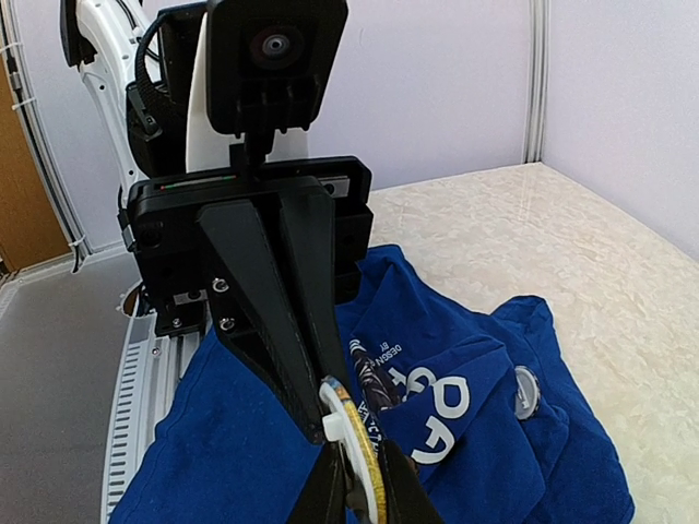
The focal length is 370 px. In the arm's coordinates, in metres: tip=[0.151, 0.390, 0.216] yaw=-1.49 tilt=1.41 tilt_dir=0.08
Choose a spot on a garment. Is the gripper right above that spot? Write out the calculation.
Garment: at (229, 459)
Where the gripper would land: (356, 454)
Gap right in the image ≈ -0.115 m
Gap up in the image ≈ 0.093 m
Image right, in the arm's axes = (cos(yaw), sin(yaw)) = (cos(-1.49), sin(-1.49)) = (0.081, -0.997)
Image up, in the arm's axes = (-sin(yaw), cos(yaw)) = (0.997, 0.081)
Move = gap right × image right + gap up × image up = -0.115 × (0.081, -0.997) + 0.093 × (0.997, 0.081) = (0.083, 0.122) m
New position = tip + move = (0.151, 0.390) + (0.083, 0.122) = (0.234, 0.512) m
Distance to move = √(0.083² + 0.122²) = 0.148 m
Lined up (within 0.02 m)? 0.148 ≥ 0.02, so no
